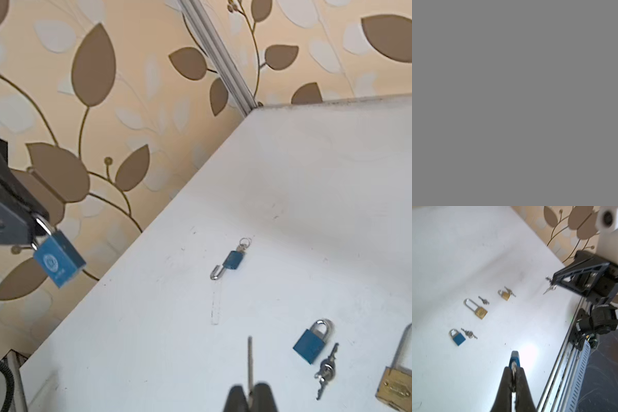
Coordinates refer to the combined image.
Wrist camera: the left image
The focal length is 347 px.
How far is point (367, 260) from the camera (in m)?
0.393
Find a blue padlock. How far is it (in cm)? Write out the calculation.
Position in the image: (60, 261)
Endpoints: (36, 259), (65, 236)
Size in the image = √((65 − 36)² + (259 − 236)²) = 37 px
True size ≈ 2.0 cm
Depth = focal length × true size / size in the image = 347 × 2.0 / 37 = 18.8 cm
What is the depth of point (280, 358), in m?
0.366
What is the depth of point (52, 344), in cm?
62.1
